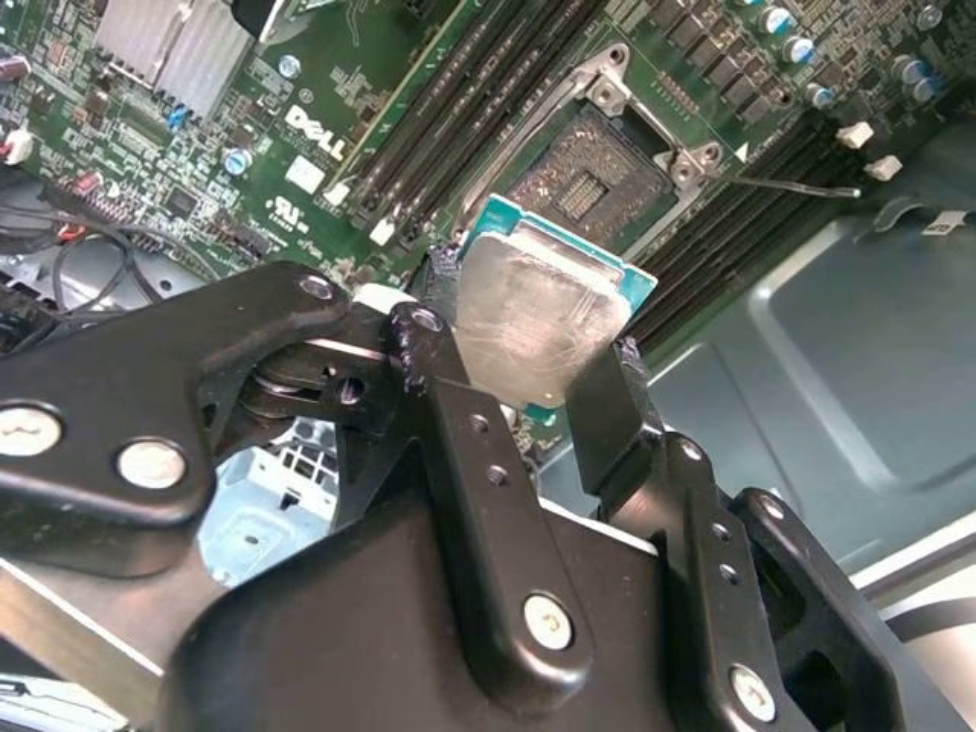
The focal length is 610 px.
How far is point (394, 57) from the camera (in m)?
0.23
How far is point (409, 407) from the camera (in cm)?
9.4
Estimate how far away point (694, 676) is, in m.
0.07
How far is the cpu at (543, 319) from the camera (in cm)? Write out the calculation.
Actual size ≈ 4.0 cm
Opposite edges: (459, 276), (601, 349)
Size in the image = √((601 - 459)² + (349 - 276)²) = 160 px
Distance from the camera = focal length · actual size / size in the image = 610 · 4.0 / 160 = 15.2 cm
